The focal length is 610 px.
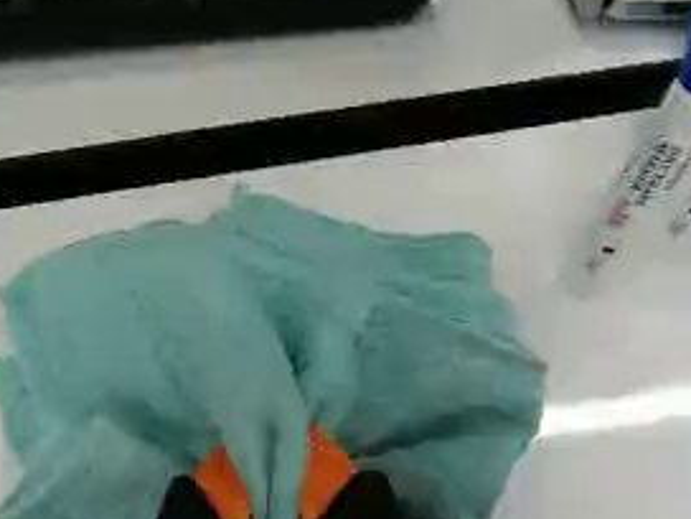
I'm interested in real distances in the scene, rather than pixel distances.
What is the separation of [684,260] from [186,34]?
0.257 metres

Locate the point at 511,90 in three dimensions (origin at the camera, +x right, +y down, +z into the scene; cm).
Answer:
(7.9, -8.0, 32.5)

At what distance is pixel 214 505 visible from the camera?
4.93 inches

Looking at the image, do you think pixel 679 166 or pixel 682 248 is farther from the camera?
pixel 682 248

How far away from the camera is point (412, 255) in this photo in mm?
236

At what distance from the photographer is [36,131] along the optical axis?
0.952 ft

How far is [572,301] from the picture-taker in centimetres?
25.2

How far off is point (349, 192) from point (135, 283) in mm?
119

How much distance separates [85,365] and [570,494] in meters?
0.166

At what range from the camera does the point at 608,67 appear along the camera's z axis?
335mm

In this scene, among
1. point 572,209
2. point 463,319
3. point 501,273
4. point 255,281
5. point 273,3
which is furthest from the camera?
point 273,3

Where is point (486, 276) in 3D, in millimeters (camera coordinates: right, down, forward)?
(50, 7, 229)

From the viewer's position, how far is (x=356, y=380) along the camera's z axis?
0.187 metres

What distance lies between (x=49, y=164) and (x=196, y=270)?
0.472 feet

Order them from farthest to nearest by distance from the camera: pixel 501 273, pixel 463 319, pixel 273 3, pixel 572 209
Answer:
pixel 273 3 > pixel 572 209 > pixel 501 273 > pixel 463 319

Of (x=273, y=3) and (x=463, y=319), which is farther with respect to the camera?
(x=273, y=3)

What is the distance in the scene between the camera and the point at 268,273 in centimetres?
19.9

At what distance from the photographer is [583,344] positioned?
239 mm

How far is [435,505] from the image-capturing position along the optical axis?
0.174 metres

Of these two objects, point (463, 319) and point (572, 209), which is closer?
point (463, 319)

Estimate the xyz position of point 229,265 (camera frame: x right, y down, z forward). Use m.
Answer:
(-0.036, 0.002, 0.189)

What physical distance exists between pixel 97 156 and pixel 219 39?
96 millimetres

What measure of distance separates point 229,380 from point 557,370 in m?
0.131
